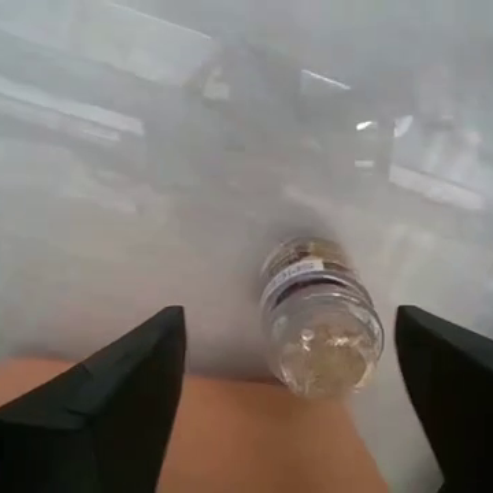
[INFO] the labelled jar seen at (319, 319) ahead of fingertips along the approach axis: 0.025 m
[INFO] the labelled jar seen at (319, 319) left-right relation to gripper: right
